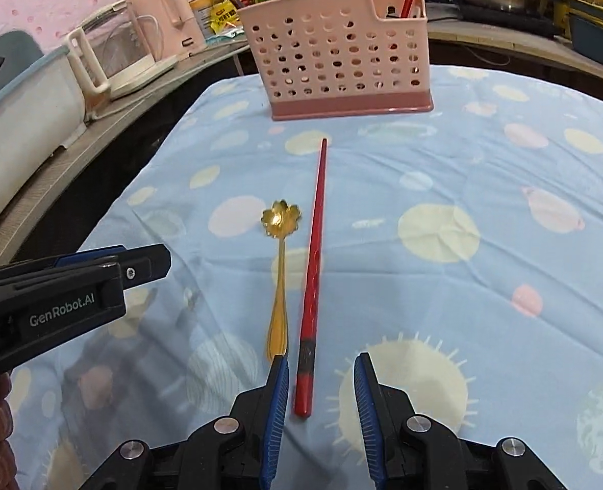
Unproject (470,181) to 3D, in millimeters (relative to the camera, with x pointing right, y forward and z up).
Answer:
(124, 208, 51)

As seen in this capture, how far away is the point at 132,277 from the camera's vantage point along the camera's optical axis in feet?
0.446

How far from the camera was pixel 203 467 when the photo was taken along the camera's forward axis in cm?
5.7

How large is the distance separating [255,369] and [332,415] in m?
0.048

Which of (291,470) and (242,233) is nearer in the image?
(291,470)

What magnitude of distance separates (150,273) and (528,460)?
6.73 inches

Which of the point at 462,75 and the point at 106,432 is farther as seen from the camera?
the point at 462,75

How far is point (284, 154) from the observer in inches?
11.49

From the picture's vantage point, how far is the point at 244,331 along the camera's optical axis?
0.568ft

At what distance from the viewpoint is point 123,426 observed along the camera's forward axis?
148mm

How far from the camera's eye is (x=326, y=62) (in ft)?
0.927

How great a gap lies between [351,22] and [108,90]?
547mm

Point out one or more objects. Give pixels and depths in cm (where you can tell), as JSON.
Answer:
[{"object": "pink kettle", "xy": [165, 6]}, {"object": "spotted blue tablecloth", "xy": [497, 302], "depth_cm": 14.4}, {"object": "gold spoon", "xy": [278, 271], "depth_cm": 19.7}, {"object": "red chopstick", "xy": [313, 256], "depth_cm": 19.5}, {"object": "pink perforated utensil caddy", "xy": [339, 57], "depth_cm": 27.4}]

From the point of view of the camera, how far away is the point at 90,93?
1.597 ft

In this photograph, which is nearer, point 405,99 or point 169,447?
point 169,447

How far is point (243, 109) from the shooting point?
1.346 feet

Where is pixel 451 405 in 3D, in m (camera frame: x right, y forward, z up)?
(0.068, 0.118, -0.071)

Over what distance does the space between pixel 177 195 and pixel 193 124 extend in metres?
0.195
